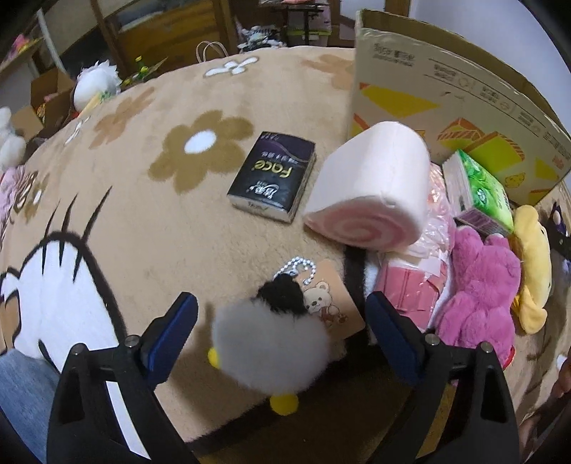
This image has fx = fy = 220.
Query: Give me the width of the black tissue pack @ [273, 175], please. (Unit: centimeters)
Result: 5
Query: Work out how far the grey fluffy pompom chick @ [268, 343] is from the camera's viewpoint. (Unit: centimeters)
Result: 9
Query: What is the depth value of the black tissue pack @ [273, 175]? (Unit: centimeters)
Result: 15
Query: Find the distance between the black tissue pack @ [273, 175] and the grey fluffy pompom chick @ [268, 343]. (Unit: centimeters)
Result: 10
